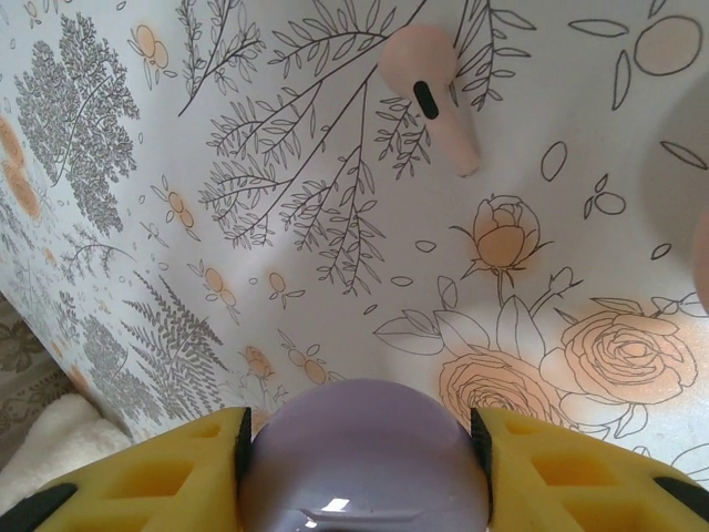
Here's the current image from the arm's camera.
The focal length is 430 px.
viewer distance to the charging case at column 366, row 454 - 7.7cm.
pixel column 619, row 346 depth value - 9.9cm.
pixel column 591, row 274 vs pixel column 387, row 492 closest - Pixel column 387, row 492.
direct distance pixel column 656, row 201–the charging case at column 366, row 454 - 7.2cm.
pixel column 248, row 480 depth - 8.0cm.
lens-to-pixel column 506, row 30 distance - 8.3cm.
